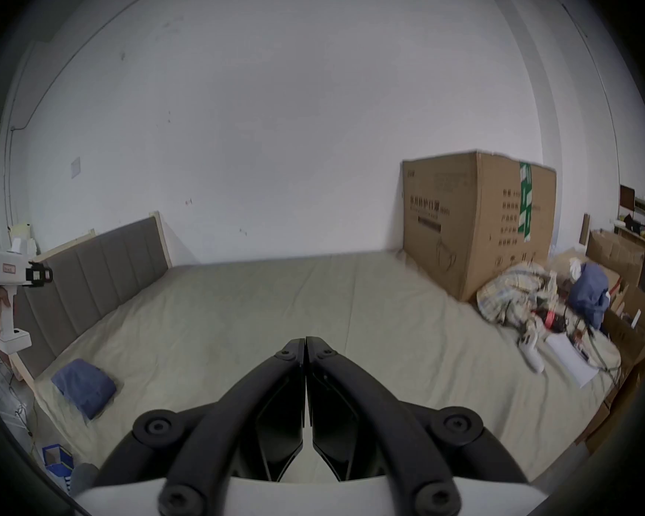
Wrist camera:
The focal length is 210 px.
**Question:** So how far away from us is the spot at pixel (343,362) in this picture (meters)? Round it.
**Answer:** 0.08 meters

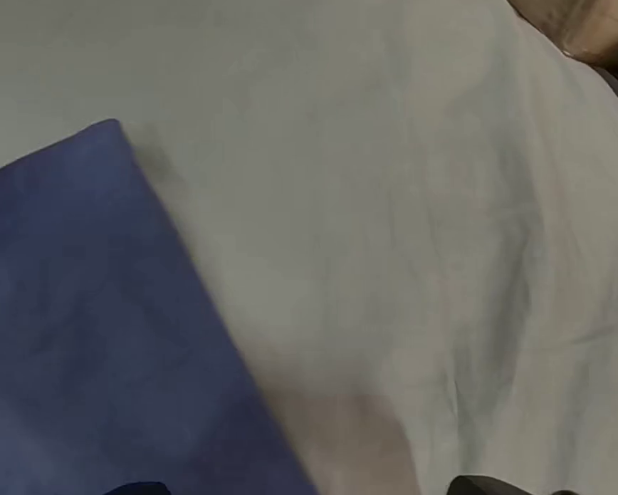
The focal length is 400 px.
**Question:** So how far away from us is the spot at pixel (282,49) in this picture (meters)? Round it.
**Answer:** 0.21 meters

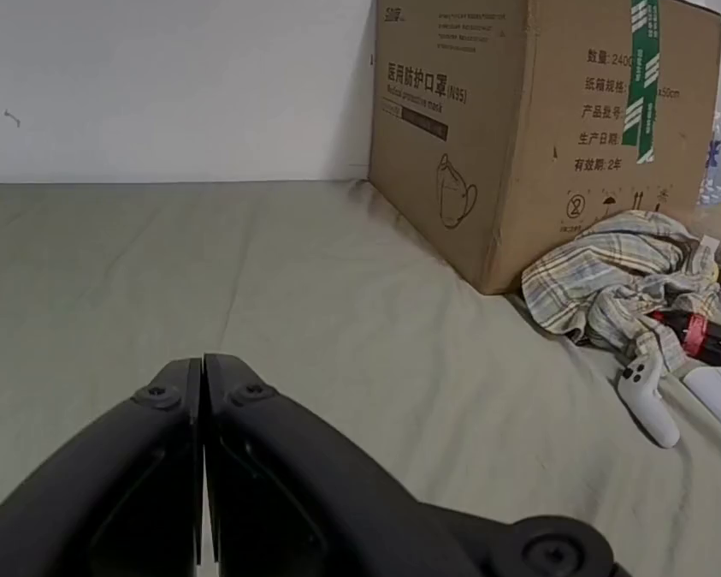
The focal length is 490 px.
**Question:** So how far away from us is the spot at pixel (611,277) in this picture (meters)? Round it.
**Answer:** 0.70 meters

